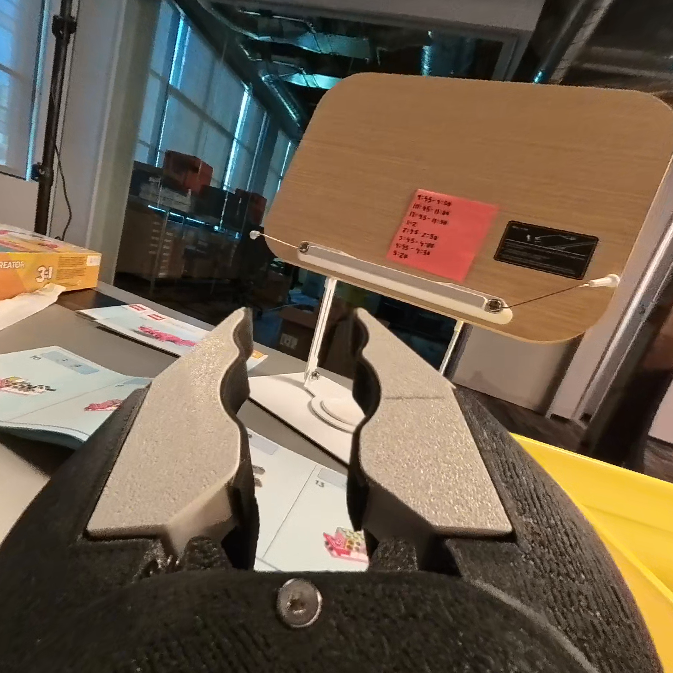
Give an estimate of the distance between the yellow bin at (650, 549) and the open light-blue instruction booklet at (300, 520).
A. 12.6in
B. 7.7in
B
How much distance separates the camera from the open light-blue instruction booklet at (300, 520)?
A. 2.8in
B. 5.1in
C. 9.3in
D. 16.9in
C
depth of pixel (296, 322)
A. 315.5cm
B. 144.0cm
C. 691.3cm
A
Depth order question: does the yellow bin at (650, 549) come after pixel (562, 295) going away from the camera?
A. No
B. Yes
A
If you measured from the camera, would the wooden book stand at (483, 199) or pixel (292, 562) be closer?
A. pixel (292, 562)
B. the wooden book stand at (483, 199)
A
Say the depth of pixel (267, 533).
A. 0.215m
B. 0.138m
A
